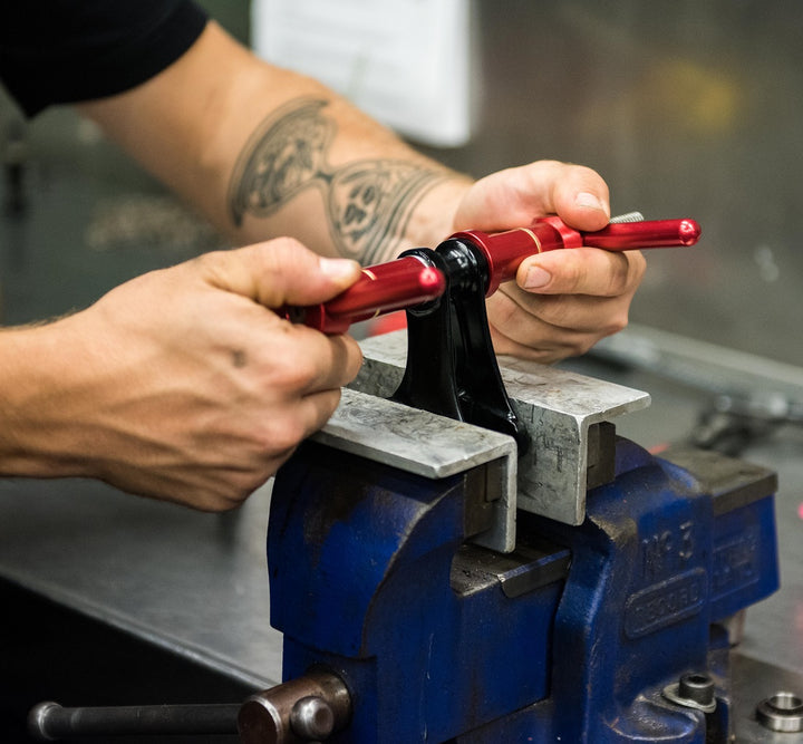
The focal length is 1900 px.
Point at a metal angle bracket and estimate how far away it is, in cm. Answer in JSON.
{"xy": [541, 414], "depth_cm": 88.2}
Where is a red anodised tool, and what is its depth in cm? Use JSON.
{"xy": [497, 257], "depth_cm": 93.5}
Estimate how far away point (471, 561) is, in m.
0.89
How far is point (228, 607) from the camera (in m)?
1.10
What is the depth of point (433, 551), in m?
0.84
